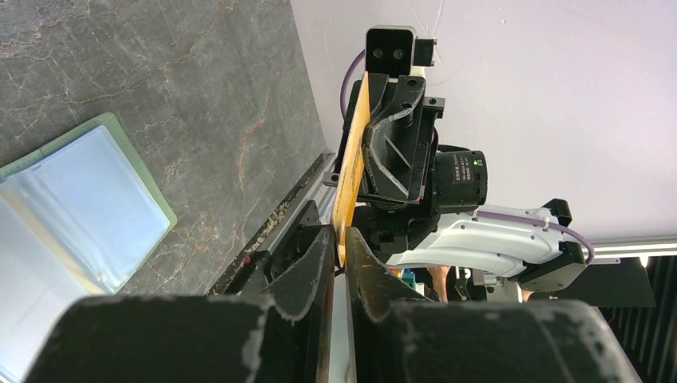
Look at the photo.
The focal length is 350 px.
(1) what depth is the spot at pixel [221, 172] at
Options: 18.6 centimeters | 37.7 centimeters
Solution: 37.7 centimeters
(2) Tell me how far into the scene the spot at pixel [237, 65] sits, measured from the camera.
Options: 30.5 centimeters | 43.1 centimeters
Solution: 43.1 centimeters
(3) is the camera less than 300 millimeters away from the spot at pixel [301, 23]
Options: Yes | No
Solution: No
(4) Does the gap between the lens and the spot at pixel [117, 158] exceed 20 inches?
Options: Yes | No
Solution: No
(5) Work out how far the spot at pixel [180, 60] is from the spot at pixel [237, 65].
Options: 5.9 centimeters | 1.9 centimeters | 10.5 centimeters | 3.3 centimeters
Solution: 10.5 centimeters
